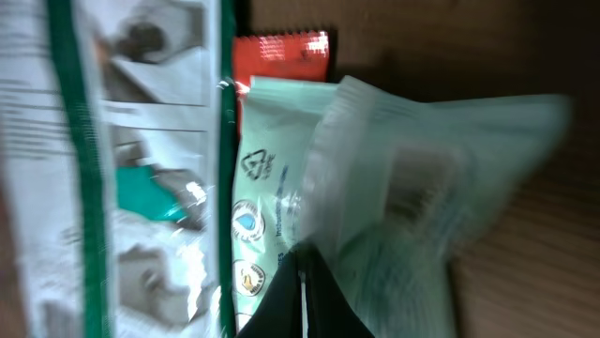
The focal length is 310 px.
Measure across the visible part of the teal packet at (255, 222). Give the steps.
Physical size ~ 9.1 cm
Edge pixels: (234, 304), (293, 81)
Apparent size = sqrt((293 - 234)**2 + (304 - 81)**2) = 231 px
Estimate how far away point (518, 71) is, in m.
0.091
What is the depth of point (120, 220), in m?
0.133
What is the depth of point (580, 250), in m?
0.095
